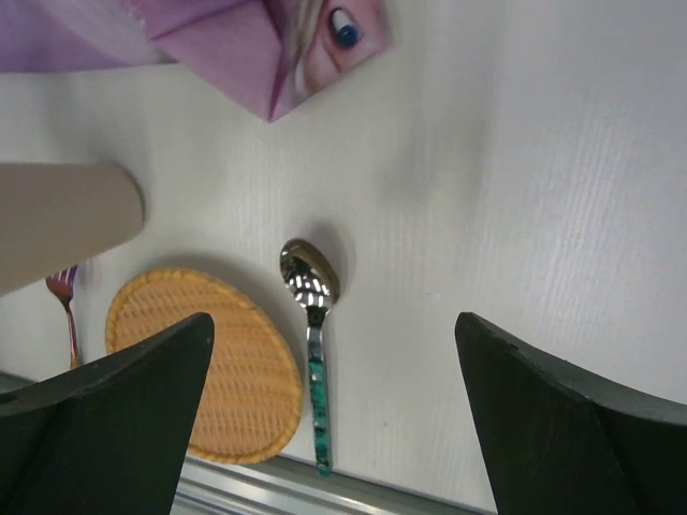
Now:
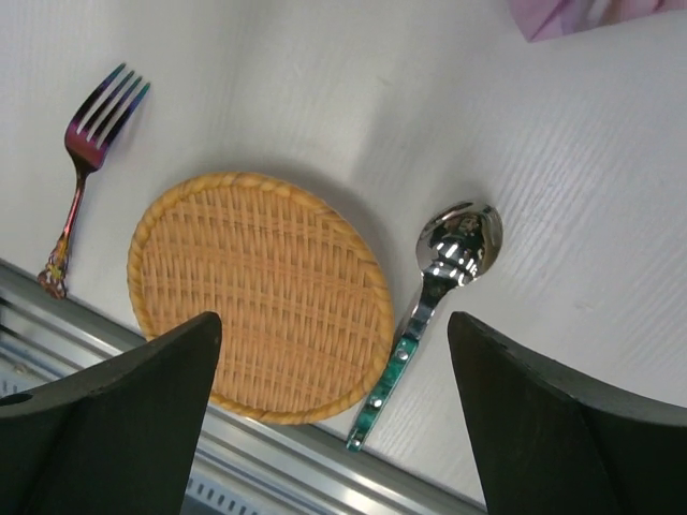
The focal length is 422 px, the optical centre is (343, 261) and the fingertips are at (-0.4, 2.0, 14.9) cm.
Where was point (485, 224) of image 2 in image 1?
[298, 252]
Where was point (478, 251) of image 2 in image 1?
[312, 272]
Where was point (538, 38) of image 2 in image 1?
[274, 118]
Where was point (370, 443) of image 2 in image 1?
[336, 464]
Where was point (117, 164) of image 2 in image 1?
[89, 289]
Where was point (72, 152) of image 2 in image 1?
[53, 291]
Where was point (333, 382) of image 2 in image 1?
[276, 415]
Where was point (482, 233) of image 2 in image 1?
[301, 259]
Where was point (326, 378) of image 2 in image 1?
[271, 412]
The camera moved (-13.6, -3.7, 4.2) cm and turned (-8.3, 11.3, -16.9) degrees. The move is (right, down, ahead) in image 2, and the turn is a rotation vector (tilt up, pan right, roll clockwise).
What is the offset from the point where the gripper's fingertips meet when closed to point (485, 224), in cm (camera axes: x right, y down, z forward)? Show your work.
Match in image 1: (298, 252)
Lens distortion: small
With the camera's turn undone = (298, 252) rotated by (8.3, -11.3, 16.9) degrees = (225, 163)
Parallax in x = 225 - 485 = -260 px
Pixels from centre = 225 - 343 = -118 px
Depth = (focal length * move right - pixels from centre * move ahead) / parallax = (422 * (-13.6) - (-118) * 4.2) / (-260) = (-5739.2 - (-495.6)) / (-260) = -5243.6 / (-260) = 20.2 cm
Right of the camera = (x - centre x) * depth / focal length = (485 - 343) * 20.2 / 422 = 6.8 cm
Down from the camera = (y - centre y) * depth / focal length = (224 - 261) * 20.2 / 422 = -1.8 cm
From the fingertips = (right, down, depth) - fingertips = (6.8, -1.8, 20.2) - (-0.4, 2.0, 14.9) = (7.2, -3.8, 5.3) cm
Between the fingers? no
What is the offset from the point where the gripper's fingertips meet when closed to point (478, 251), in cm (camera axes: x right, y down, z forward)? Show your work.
Match in image 1: (312, 272)
Lens distortion: small
With the camera's turn undone = (312, 272) rotated by (8.3, -11.3, 16.9) degrees = (234, 188)
Parallax in x = 234 - 478 = -244 px
Pixels from centre = 234 - 343 = -109 px
Depth = (focal length * move right - pixels from centre * move ahead) / parallax = (422 * (-13.6) - (-109) * 4.2) / (-244) = (-5739.2 - (-457.8)) / (-244) = -5281.4 / (-244) = 21.6 cm
Right of the camera = (x - centre x) * depth / focal length = (478 - 343) * 21.6 / 422 = 6.9 cm
Down from the camera = (y - centre y) * depth / focal length = (251 - 261) * 21.6 / 422 = -0.5 cm
From the fingertips = (right, down, depth) - fingertips = (6.9, -0.5, 21.6) - (-0.4, 2.0, 14.9) = (7.3, -2.5, 6.7) cm
Between the fingers? no
